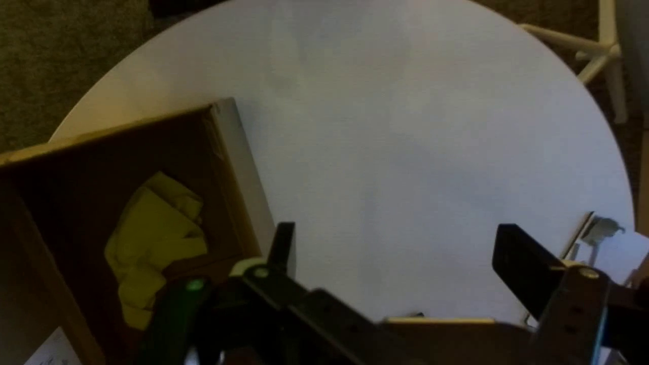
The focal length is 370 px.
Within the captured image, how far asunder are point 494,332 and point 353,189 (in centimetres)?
64.3

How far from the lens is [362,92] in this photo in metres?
0.687

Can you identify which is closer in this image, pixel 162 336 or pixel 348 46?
pixel 162 336

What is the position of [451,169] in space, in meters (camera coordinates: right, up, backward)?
(0.253, 0.031, -0.751)

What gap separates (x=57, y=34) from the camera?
1.315 metres

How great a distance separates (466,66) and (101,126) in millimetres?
666

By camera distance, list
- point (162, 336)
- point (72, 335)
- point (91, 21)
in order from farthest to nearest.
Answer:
point (91, 21) → point (72, 335) → point (162, 336)

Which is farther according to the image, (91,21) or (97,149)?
(91,21)

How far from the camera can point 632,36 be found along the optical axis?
882mm

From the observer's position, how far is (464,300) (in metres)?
0.845

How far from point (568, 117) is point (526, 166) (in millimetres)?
124

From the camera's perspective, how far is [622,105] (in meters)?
1.352

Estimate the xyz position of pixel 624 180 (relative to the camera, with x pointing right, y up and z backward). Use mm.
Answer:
(646, 9, -805)

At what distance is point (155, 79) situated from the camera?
2.101 ft

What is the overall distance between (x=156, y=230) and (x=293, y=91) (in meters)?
0.358

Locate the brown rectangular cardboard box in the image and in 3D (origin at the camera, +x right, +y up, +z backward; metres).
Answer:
[238,152], at (-0.138, 0.051, -0.588)

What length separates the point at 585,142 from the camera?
77.5cm

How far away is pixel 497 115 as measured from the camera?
28.81 inches
